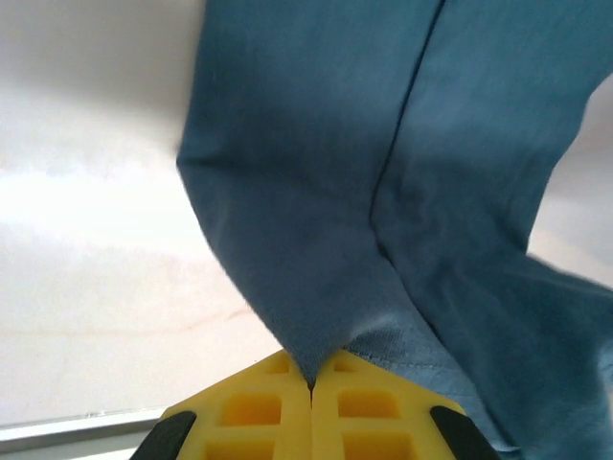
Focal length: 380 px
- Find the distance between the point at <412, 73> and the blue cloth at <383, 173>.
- 1.8 inches
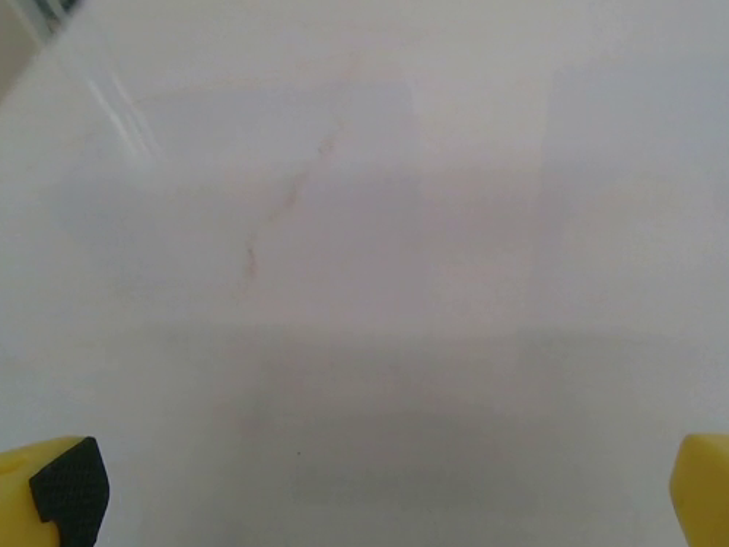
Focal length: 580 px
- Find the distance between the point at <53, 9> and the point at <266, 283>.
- 13.9 inches
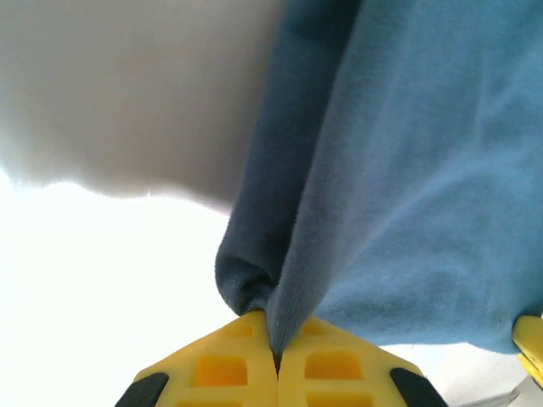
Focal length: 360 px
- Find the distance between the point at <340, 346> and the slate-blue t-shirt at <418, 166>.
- 3.2 inches
